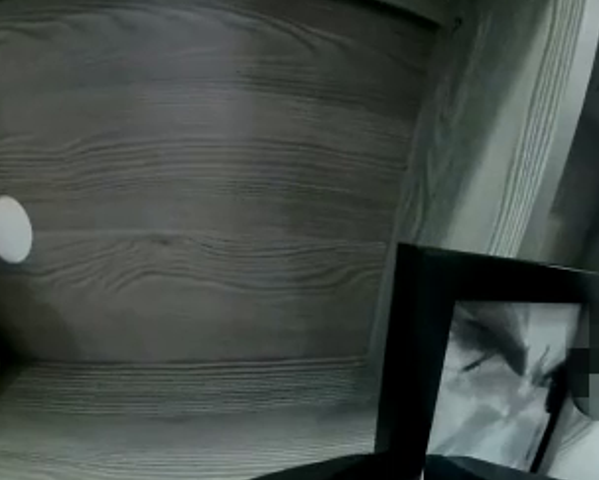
Q1. How far off is the surface at (x=349, y=388) from whoever took this picture? Answer in centimeters.
A1. 23

Q2. Estimate the distance between the camera and the surface at (x=582, y=176). Answer in centimeters.
A2. 22

Q3. Camera-to-surface at (x=355, y=315) range? Answer in centimeters.
A3. 25

Q4. Check whether the distance from the camera to the surface at (x=495, y=213) is below 5 cm. Reply YES or NO.
A4. NO.

